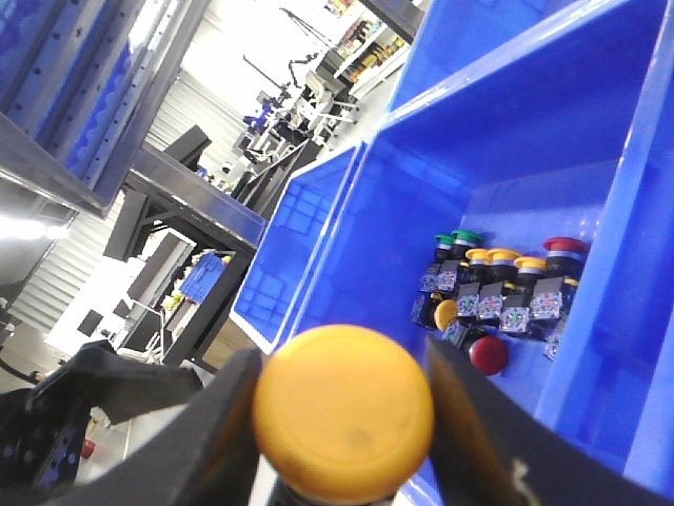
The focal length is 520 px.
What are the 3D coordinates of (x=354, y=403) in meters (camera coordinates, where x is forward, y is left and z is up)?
(0.106, -0.004, -0.033)

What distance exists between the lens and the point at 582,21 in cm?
34.9

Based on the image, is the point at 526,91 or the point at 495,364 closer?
the point at 526,91

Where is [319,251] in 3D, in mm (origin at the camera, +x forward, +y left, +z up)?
(677, 19, -14)

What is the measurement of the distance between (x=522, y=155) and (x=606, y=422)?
36.9cm

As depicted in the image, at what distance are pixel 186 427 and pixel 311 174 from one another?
0.911 meters

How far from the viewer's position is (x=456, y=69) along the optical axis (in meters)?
0.692

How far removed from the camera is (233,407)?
0.087 meters

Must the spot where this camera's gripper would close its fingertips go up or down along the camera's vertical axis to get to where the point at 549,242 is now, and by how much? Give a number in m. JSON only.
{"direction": "up", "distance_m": 0.030}

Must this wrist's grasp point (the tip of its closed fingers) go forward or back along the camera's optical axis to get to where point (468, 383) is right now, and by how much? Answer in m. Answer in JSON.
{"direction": "back", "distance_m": 0.025}

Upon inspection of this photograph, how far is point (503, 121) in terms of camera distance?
504mm

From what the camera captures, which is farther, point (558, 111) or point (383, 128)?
point (383, 128)

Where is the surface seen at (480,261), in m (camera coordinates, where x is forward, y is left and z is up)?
(0.568, -0.161, -0.023)

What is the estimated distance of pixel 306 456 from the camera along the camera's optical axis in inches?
3.90

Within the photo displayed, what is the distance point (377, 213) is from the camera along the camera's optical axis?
64.9 centimetres

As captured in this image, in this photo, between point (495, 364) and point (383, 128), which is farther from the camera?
point (383, 128)

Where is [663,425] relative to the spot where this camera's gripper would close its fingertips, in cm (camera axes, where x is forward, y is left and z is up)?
(7.1, -11.6, -3.4)

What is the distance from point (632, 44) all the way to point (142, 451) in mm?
382

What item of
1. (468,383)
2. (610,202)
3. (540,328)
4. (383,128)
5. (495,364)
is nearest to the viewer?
(468,383)

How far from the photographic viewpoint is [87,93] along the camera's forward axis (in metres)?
0.663

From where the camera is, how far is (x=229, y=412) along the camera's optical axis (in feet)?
0.280

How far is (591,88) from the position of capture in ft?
1.320

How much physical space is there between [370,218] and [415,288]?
10.8 cm

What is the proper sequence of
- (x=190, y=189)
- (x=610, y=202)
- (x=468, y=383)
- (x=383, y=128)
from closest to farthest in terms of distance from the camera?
(x=468, y=383) < (x=610, y=202) < (x=383, y=128) < (x=190, y=189)

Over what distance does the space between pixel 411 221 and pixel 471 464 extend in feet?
1.938

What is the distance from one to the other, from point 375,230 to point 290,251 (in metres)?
0.443

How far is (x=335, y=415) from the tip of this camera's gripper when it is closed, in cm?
1.3
